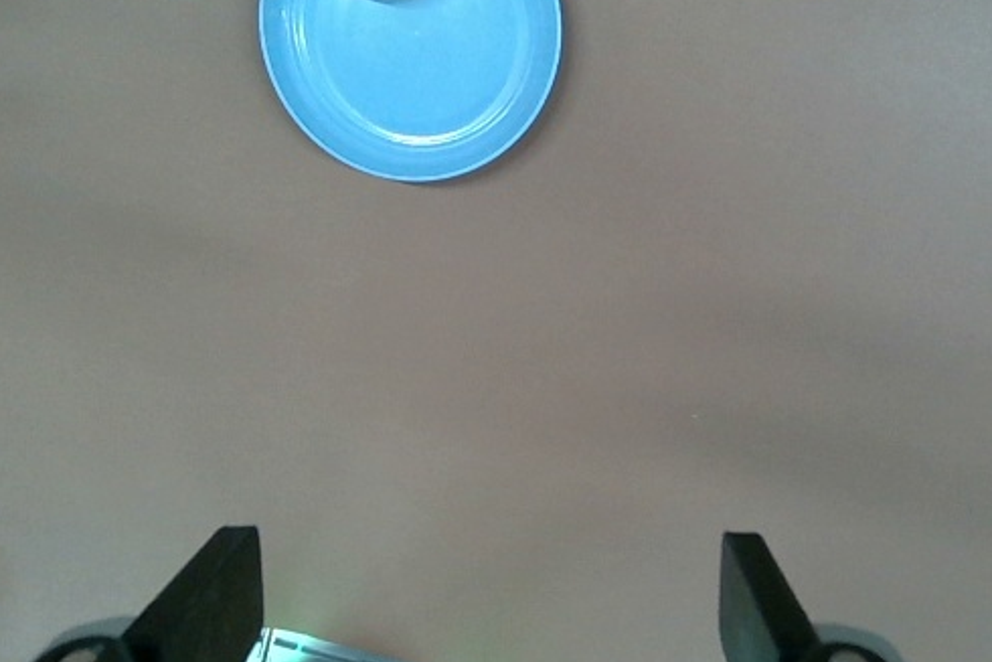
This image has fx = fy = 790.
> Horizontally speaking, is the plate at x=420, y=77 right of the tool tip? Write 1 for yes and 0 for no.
0
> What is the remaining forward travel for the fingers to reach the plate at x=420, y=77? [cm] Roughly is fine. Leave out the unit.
39
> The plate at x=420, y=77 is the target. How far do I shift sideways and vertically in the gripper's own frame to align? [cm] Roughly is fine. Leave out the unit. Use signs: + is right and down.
-7, -14
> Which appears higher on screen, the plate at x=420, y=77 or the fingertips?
the plate at x=420, y=77
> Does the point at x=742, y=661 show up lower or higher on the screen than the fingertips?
lower
